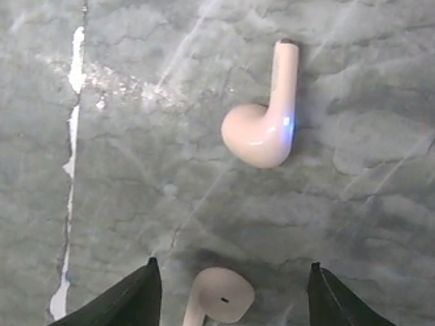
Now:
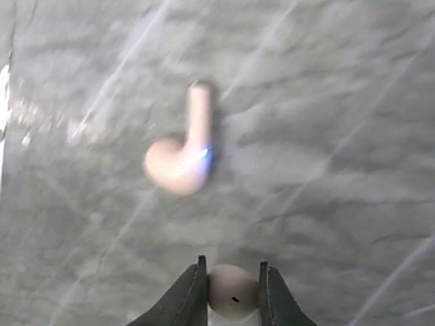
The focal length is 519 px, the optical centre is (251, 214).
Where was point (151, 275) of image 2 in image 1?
[226, 254]
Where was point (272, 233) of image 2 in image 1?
[363, 214]
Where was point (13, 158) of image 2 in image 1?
[88, 124]
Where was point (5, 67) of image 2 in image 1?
[80, 26]
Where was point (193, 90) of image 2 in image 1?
[279, 47]
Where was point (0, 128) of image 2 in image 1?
[75, 91]
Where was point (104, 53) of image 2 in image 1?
[181, 7]
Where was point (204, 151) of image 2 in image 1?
[288, 119]
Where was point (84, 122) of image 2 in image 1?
[160, 86]
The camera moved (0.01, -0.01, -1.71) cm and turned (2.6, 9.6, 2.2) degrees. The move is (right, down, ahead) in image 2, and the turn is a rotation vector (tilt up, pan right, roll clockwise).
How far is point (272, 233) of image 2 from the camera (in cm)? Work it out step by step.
Same point in image 1: (363, 214)
Lens distortion: small
Without the rotation = (363, 214) rotated by (-2.6, -9.6, -2.2) degrees = (275, 235)
Parallax in x = 275 − 272 = 3 px, too small to triangulate
Depth ≈ 16.2 cm
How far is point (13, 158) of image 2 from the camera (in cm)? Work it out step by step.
Same point in image 1: (88, 124)
Lens distortion: small
Without the rotation = (88, 124) rotated by (-2.6, -9.6, -2.2) degrees = (-16, 151)
Parallax in x = -16 − 13 = -29 px
Pixels from centre = -16 − 251 = -267 px
Depth = (focal length × move right − pixels from centre × move ahead) ÷ parallax = (519 × 0.01 − (-267) × (-1.71)) ÷ (-29) = (5.19 − 456.57) ÷ (-29) = -451.38 ÷ (-29) = 15.6 cm
